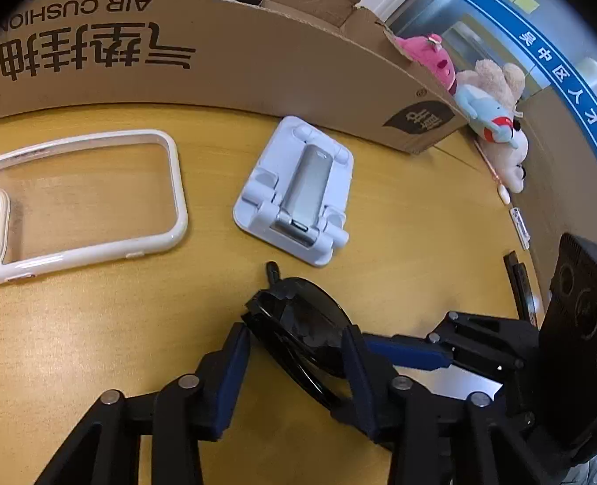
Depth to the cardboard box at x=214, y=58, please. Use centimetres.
12.3 cm
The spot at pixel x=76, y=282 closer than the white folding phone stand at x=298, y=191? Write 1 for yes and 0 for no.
1
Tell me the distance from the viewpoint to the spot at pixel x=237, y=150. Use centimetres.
16.4 cm
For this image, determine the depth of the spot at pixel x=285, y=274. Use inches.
5.8 in
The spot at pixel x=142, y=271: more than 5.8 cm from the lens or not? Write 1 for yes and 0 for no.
1
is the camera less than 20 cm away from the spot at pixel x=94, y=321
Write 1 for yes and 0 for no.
1
